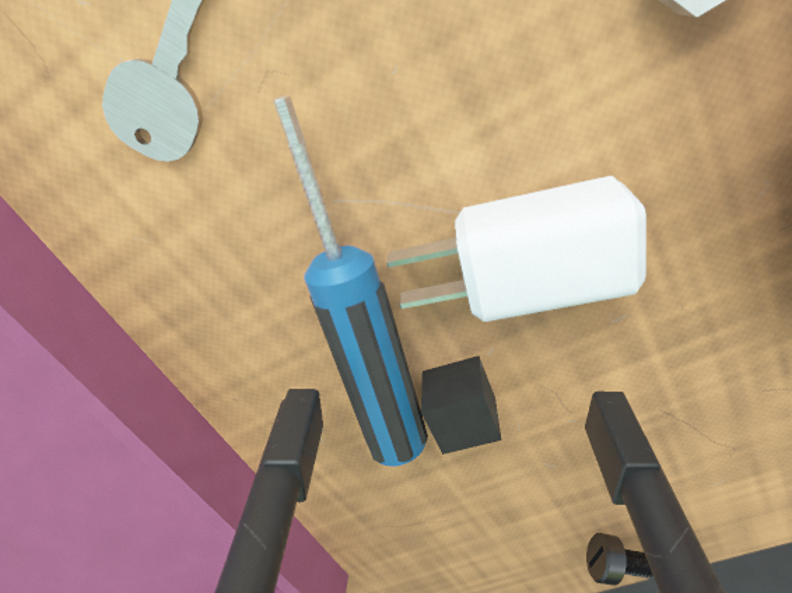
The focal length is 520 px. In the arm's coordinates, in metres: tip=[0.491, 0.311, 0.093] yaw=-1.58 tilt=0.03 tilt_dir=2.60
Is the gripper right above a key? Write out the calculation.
Key: pixel (158, 90)
Going straight down, the gripper lands at: (454, 404)
Gap right in the image: about -0.072 m
Gap up in the image: about 0.081 m
Image right, in the arm's axes = (cos(yaw), sin(yaw)) = (cos(-1.58), sin(-1.58)) = (-0.009, -1.000)
Image up, in the arm's axes = (-sin(yaw), cos(yaw)) = (1.000, -0.009)
Move = gap right * image right + gap up * image up = -0.072 * (-0.009, -1.000) + 0.081 * (1.000, -0.009) = (0.082, 0.071) m
Goal = tip + move = (0.491, 0.311) + (0.082, 0.071) = (0.573, 0.382) m
Length of the move = sqrt(0.082^2 + 0.071^2) = 0.108 m
Lined up (within 0.02 m)? 0.108 >= 0.02, so no
